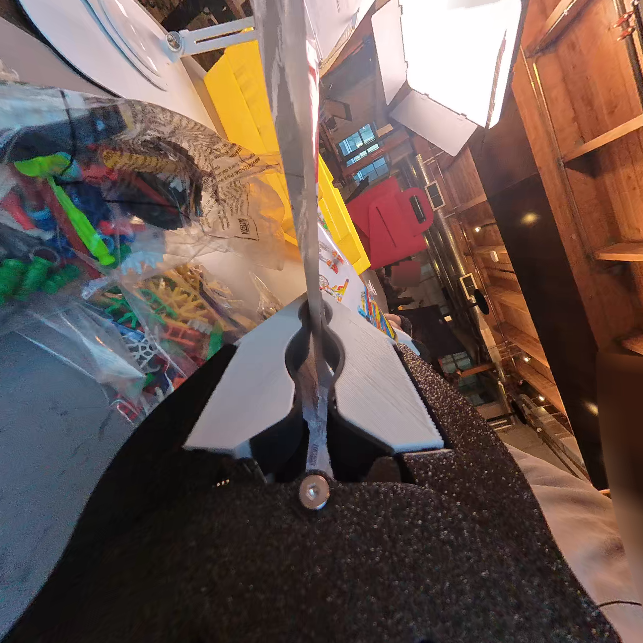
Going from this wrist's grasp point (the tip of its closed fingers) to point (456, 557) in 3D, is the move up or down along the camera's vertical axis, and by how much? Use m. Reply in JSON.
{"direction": "down", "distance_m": 0.053}

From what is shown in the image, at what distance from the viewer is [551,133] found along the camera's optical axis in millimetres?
3175

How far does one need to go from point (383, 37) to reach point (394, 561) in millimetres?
822

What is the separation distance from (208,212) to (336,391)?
0.132 meters

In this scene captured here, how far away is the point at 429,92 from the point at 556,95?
402.9 cm

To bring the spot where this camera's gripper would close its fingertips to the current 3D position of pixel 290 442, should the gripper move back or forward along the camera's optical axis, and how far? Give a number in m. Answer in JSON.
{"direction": "back", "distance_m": 0.082}

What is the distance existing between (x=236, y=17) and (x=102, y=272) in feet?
7.319

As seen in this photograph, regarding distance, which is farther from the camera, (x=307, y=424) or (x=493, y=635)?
(x=307, y=424)

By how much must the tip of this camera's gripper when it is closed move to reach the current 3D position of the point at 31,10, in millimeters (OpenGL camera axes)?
(-185, 184, -19)

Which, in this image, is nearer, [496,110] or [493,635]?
[493,635]

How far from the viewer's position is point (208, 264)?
24.2 centimetres

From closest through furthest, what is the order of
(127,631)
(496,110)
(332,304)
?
(127,631)
(332,304)
(496,110)

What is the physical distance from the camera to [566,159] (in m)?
3.093

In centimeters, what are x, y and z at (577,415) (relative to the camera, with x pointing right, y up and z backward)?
(379.2, -139.1, -399.5)

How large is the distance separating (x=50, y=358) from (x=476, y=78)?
74.0 cm

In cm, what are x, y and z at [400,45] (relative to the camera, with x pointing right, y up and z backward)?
(17.5, 61.0, -59.6)

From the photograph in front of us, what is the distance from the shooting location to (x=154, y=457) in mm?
62

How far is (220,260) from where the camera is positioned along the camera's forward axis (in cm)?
26.2

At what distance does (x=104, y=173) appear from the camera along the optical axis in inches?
4.07

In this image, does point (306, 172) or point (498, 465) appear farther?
point (306, 172)

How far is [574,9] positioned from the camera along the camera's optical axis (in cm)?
250.4

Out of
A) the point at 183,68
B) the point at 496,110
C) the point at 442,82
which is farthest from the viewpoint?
the point at 442,82

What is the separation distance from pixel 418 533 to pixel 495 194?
446.4cm

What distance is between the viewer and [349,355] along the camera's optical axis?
92 millimetres

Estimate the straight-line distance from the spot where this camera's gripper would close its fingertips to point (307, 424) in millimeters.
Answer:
94

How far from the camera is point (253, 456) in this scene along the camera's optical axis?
0.064 m

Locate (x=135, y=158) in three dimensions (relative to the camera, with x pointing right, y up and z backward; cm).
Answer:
(-7.6, 6.7, -11.1)
